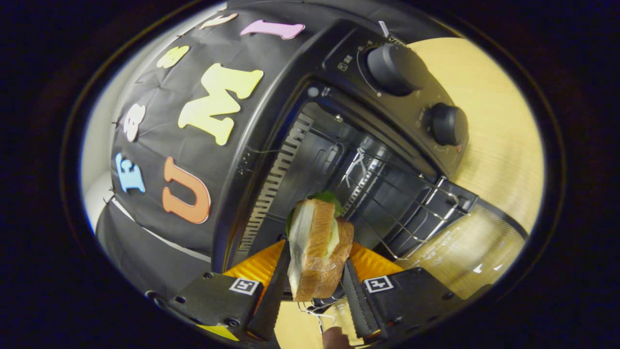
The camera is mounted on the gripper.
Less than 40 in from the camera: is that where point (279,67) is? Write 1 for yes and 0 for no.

1

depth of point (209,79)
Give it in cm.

39.4 cm

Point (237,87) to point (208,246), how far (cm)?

82.2 cm

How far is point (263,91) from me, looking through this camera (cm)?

43.7 cm

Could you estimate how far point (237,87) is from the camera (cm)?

42.4 cm

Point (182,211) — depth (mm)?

530 mm

